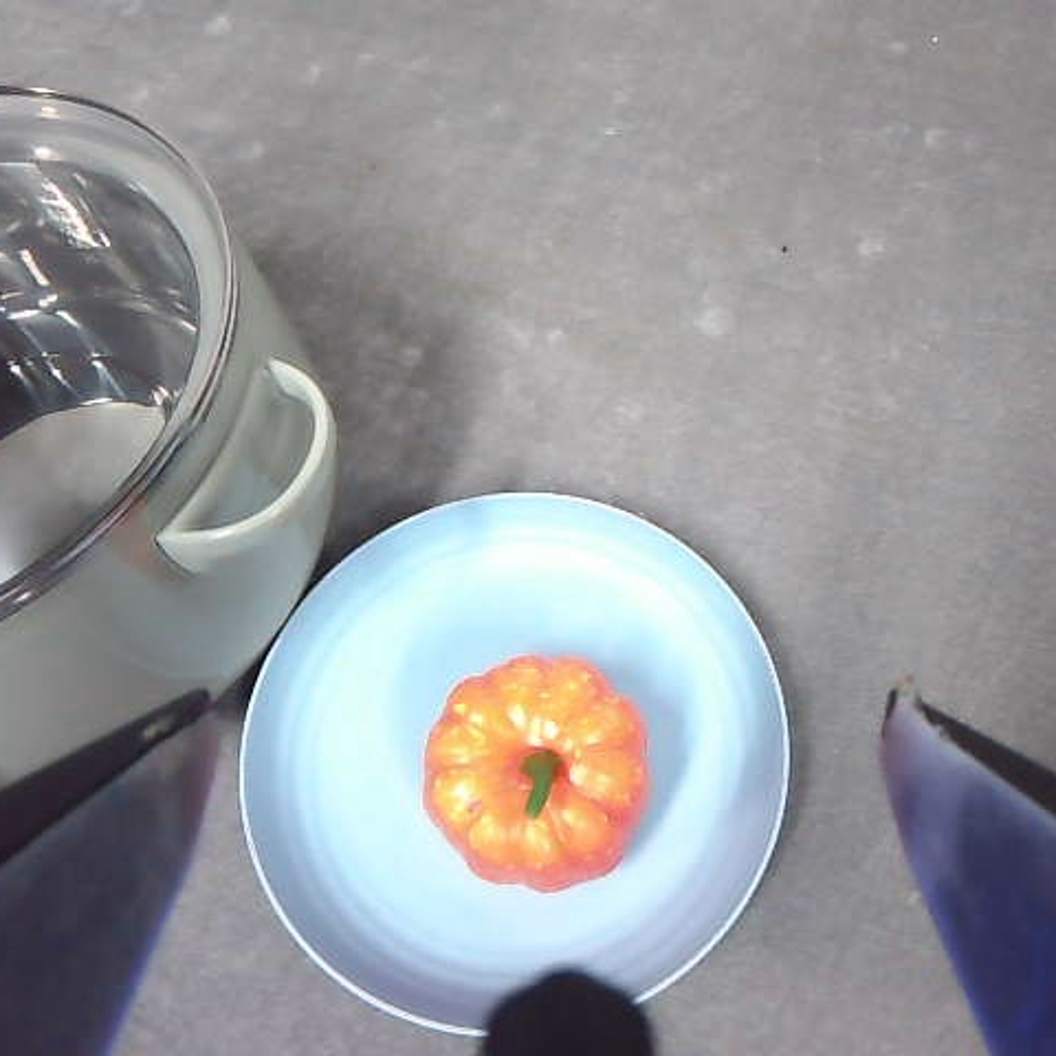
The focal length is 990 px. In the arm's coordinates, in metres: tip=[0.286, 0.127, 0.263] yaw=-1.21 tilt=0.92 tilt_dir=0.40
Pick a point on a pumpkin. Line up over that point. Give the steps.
Pumpkin: pixel (537, 771)
Spot straight below the gripper: (578, 972)
Offset right in the image ~ -0.012 m
Offset up in the image ~ 0.053 m
Image right, in the arm's axes = (cos(yaw), sin(yaw)) = (cos(-1.21), sin(-1.21)) = (0.353, -0.936)
Image up, in the arm's axes = (-sin(yaw), cos(yaw)) = (0.936, 0.353)
Move = offset right * image right + offset up * image up = -0.012 * (0.353, -0.936) + 0.053 * (0.936, 0.353) = (0.045, 0.030) m
Target = tip + move = (0.286, 0.127) + (0.045, 0.030) = (0.331, 0.157) m
Length of the move = sqrt(0.045**2 + 0.030**2) = 0.054 m
Lined up before moving (within 0.02 m)? 0.054 >= 0.02, so no
